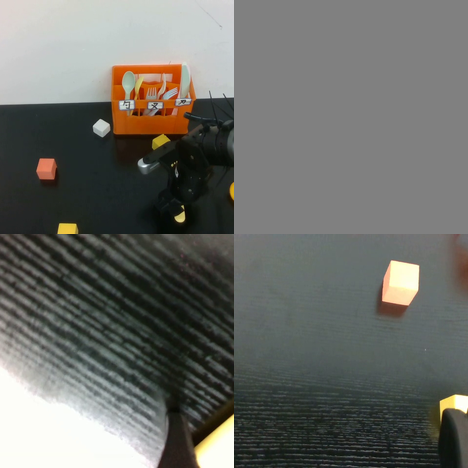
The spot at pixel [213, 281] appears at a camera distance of 11 centimetres.
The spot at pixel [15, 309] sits 11 centimetres from the camera.
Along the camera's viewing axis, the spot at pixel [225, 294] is 11 centimetres out.
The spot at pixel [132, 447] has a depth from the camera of 13 centimetres.
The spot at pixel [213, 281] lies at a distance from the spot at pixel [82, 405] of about 7 centimetres.
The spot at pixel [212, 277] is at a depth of 11 centimetres.
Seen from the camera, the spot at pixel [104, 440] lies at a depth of 13 centimetres.
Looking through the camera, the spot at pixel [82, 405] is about 12 centimetres away.
